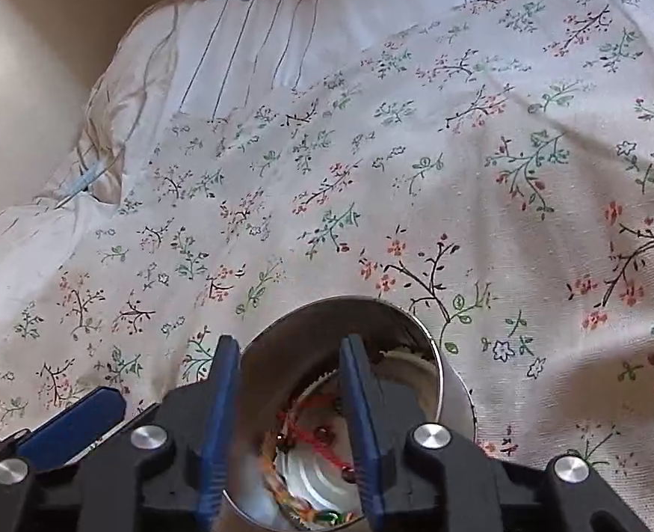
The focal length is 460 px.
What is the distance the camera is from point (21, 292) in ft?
1.411

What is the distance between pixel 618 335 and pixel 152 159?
1.899ft

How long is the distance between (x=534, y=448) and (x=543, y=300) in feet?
0.205

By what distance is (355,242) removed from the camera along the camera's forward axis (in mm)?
268

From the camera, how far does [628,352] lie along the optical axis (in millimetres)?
131

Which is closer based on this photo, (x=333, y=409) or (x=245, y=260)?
(x=333, y=409)

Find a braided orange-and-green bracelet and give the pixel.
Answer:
[288, 497]

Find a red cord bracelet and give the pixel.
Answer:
(315, 445)

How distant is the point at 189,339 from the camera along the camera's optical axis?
0.288 metres

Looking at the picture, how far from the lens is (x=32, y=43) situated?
0.748m

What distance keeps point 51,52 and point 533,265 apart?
1.010m

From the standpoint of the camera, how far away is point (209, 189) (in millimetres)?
436

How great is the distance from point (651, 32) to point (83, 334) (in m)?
0.517

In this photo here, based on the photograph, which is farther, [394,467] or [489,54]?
[489,54]

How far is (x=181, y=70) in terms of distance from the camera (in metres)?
0.641

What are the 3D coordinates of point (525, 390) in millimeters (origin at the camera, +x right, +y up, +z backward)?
(80, -50, -168)

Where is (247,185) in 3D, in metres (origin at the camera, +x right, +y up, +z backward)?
(-0.076, 0.077, -0.431)

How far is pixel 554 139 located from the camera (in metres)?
0.200

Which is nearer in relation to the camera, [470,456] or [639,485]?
[470,456]
